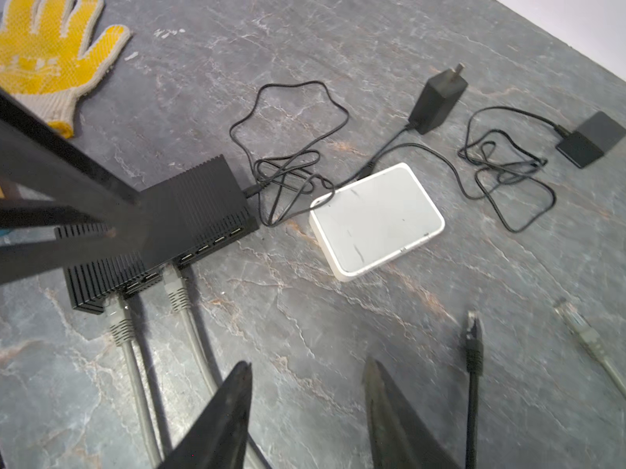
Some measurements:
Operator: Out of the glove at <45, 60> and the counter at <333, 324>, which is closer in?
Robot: The counter.
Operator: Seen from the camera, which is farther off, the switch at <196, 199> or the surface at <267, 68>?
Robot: The surface at <267, 68>.
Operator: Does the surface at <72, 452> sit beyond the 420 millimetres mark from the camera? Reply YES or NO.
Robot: NO.
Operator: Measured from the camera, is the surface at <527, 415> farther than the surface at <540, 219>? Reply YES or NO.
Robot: NO.
